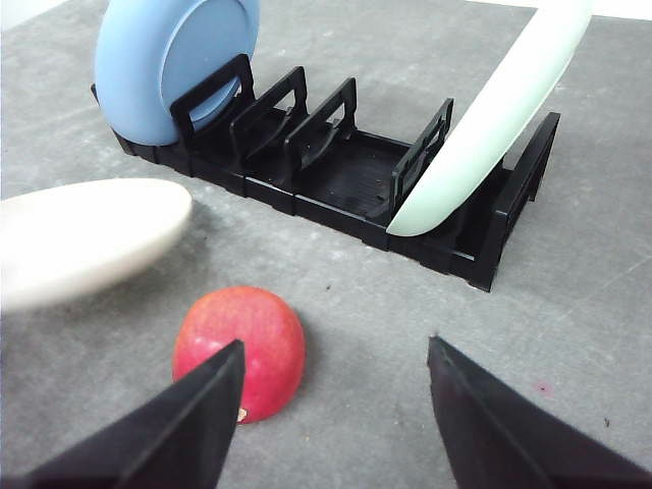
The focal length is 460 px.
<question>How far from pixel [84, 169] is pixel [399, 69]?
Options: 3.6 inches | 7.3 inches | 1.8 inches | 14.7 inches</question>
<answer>14.7 inches</answer>
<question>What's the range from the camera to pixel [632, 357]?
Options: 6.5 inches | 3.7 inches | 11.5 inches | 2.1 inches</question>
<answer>11.5 inches</answer>
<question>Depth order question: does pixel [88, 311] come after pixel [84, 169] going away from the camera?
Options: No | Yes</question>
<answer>No</answer>
